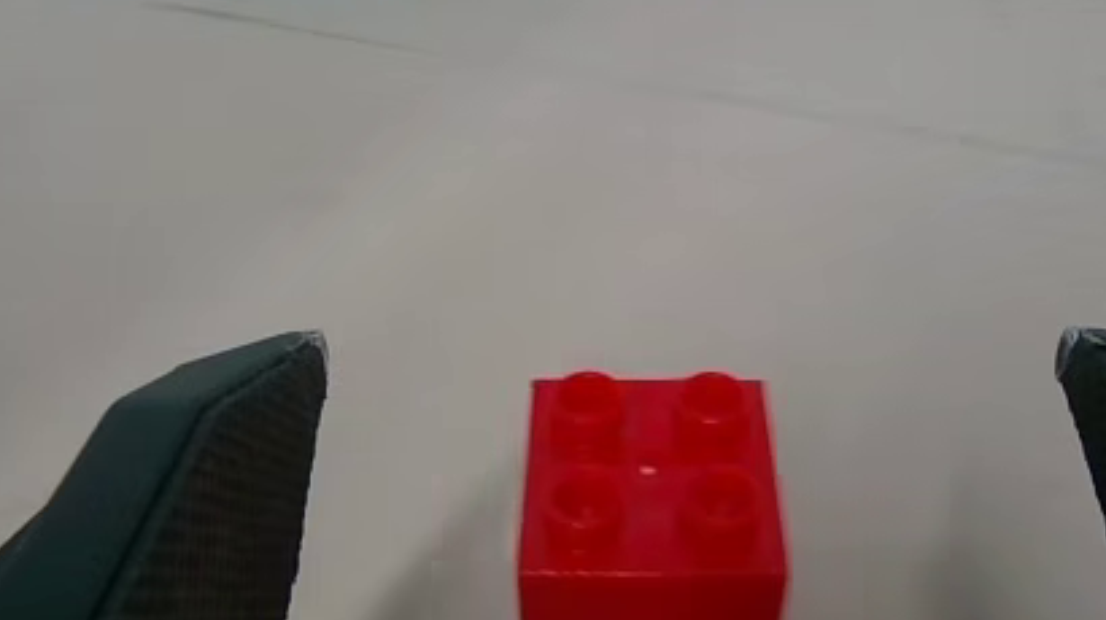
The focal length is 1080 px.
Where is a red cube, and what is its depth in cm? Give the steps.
Pixel: (654, 551)
Edge pixels: (516, 555), (786, 555)
Size in the image = 786 - 516 = 270 px
Real size ≈ 2.8 cm
Distance from the camera = focal length × real size / size in the image = 1080 × 2.8 / 270 = 11.2 cm
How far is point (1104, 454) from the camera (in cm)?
9.3
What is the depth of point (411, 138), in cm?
23.9
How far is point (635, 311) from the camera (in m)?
0.189
